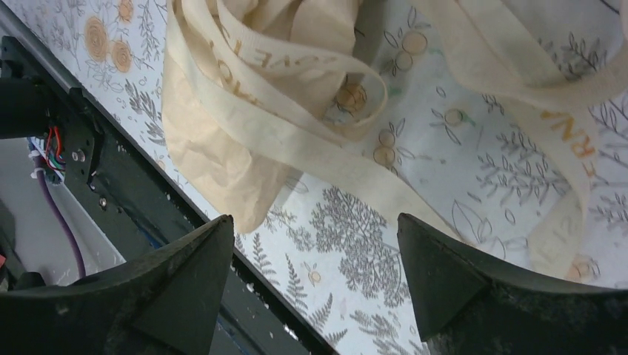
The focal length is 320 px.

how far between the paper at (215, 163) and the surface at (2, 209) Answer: I'd say 0.576 m.
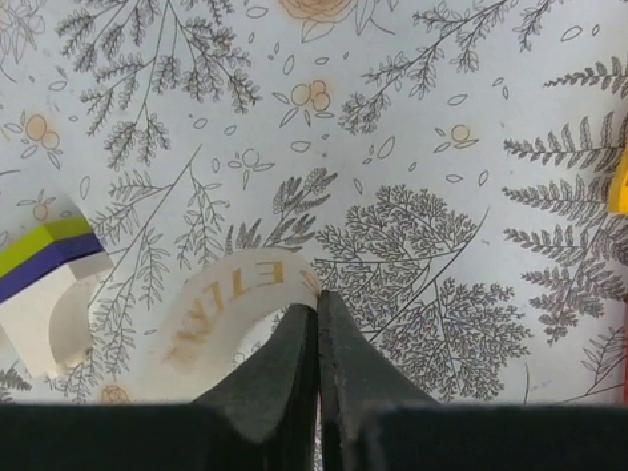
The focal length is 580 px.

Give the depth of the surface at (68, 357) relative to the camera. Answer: Around 0.275 m.
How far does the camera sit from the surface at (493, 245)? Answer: Looks like 0.248 m.
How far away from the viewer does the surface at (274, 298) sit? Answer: Its depth is about 0.273 m.
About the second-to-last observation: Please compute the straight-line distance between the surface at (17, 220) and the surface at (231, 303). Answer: About 0.460 m.
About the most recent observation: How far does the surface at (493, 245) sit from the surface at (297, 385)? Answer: It comes to 0.181 m.
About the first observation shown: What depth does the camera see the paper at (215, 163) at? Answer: Approximately 0.181 m.
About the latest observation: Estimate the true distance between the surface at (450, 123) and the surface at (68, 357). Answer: I get 0.207 m.
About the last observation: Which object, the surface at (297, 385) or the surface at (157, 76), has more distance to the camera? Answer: The farther one is the surface at (157, 76).
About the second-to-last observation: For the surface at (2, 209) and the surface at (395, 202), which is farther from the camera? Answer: The surface at (2, 209) lies farther out.
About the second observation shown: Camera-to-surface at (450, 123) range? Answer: It's 0.245 m away.
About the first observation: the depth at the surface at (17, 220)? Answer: The surface at (17, 220) sits about 0.503 m away.
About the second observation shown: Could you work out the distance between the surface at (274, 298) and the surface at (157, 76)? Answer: About 0.118 m, straight-line.
